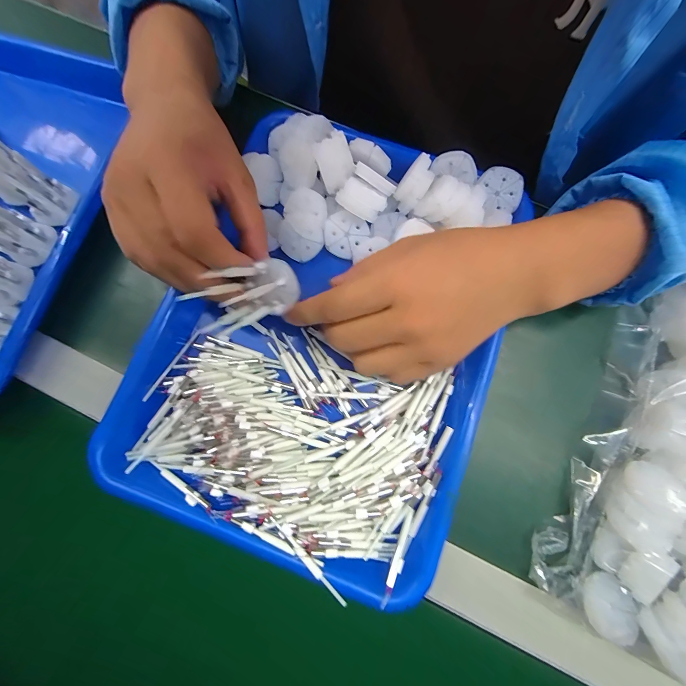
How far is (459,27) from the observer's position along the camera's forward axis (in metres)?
0.249

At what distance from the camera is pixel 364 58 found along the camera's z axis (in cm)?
26.5

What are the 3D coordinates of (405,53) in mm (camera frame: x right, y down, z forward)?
(55, -254, 264)

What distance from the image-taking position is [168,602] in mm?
612

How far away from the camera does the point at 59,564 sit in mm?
563

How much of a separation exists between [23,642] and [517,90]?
39.65 inches

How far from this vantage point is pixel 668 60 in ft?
0.578

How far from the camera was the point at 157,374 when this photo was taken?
23.1 centimetres

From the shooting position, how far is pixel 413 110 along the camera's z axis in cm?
28.3

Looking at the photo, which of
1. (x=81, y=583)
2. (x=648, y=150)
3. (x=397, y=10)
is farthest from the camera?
(x=81, y=583)

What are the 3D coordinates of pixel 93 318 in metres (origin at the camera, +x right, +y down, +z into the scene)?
(-0.217, -0.022, 0.262)

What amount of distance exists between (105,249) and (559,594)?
0.446 metres

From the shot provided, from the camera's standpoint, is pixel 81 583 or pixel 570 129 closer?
pixel 570 129

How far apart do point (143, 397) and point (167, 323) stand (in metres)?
0.058

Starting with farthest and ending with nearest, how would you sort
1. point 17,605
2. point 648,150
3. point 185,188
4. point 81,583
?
point 81,583
point 17,605
point 648,150
point 185,188

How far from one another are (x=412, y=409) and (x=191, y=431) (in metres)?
0.161

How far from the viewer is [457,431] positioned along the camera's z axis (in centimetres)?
21.5

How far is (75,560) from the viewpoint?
1.904ft

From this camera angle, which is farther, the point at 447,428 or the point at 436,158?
the point at 436,158

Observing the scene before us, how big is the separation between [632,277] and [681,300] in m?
0.080

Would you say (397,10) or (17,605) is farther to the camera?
(17,605)

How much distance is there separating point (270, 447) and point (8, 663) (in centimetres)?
69.6

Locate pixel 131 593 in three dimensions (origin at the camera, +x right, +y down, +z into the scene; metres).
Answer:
(-0.422, 0.501, 0.601)
